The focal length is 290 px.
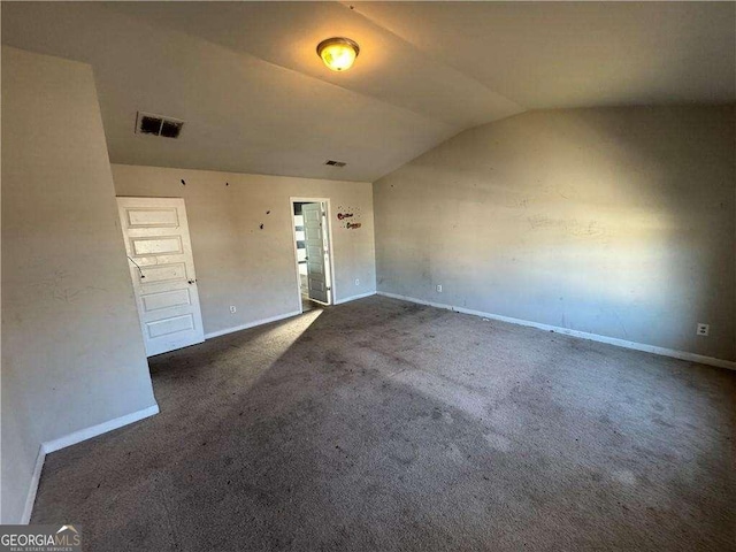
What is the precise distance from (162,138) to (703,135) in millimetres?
5286

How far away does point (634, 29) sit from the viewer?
1.70 m

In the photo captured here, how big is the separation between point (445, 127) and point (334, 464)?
4218 mm

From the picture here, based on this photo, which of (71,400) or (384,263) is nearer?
(71,400)

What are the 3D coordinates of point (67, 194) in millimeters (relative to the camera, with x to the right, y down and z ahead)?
(-2077, -560, 2027)

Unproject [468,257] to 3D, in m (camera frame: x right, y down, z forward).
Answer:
(1.60, -0.30, 4.68)

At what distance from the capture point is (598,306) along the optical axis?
3547mm

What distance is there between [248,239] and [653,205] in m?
4.97

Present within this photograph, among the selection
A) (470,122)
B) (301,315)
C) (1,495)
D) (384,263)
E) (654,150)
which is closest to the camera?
(1,495)

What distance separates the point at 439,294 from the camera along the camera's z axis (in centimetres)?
519

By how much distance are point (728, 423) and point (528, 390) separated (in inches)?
50.1

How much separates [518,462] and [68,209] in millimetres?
3447

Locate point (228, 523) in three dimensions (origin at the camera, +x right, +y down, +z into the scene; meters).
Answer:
(-0.73, 1.29, 1.53)

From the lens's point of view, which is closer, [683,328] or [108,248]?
[108,248]

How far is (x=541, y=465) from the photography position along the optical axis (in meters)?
1.84

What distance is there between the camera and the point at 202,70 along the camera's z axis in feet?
7.61

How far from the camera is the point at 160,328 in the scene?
371 cm

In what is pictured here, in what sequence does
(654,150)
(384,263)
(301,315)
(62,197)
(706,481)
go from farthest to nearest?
(384,263) > (301,315) > (654,150) > (62,197) > (706,481)

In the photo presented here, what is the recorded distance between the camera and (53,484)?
1.83 m

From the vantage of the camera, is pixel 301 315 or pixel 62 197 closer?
pixel 62 197

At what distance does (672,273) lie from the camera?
3039mm

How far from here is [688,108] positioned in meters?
2.77

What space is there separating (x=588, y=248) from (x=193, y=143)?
474 cm
